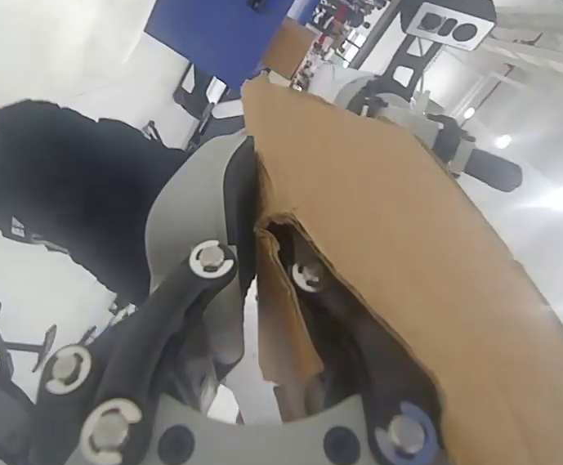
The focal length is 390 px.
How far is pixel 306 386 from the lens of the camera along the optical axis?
0.087 meters

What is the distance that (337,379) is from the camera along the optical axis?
0.081m

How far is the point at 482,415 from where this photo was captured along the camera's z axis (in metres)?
0.068

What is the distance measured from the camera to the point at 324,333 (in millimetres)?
87

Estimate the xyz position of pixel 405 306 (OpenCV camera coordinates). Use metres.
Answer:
(0.025, 0.015, 0.082)

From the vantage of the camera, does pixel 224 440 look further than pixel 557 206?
No

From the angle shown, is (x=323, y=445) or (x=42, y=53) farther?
(x=42, y=53)

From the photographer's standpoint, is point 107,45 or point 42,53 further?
point 107,45

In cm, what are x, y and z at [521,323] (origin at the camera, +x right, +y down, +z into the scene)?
(5.0, 1.9, 8.5)

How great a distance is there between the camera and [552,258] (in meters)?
5.104

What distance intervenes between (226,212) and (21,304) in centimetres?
307.0

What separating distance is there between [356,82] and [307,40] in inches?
13.37

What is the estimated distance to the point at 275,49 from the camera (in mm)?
666

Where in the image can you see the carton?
(410, 276)

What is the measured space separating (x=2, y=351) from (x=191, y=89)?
251.2 cm

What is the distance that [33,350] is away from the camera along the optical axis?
1.648 meters

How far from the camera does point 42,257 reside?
100.12 inches

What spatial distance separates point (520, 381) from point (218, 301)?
61mm
